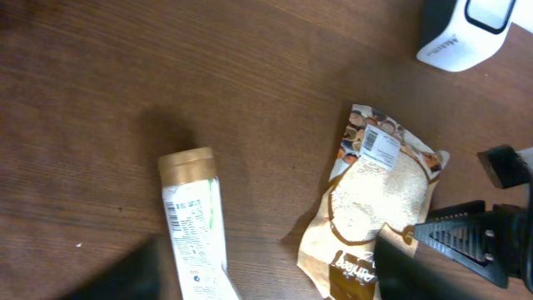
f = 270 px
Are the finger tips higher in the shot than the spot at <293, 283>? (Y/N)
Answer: Y
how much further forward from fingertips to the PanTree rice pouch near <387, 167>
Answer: 21 centimeters
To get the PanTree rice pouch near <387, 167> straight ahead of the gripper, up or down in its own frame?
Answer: down
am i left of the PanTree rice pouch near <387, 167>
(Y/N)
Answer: Y
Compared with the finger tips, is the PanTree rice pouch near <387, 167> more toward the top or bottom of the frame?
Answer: top
